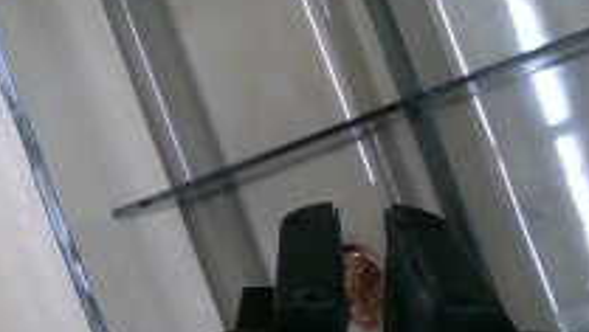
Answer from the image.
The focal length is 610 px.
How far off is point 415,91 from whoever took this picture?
Around 13.4 cm.

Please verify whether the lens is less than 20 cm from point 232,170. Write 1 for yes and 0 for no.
1

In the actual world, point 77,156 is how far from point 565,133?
Around 10.8 cm.

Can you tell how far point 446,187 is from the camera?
Around 13.3 cm.

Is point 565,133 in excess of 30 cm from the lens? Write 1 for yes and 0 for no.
0

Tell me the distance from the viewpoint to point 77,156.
Around 14.0 cm.

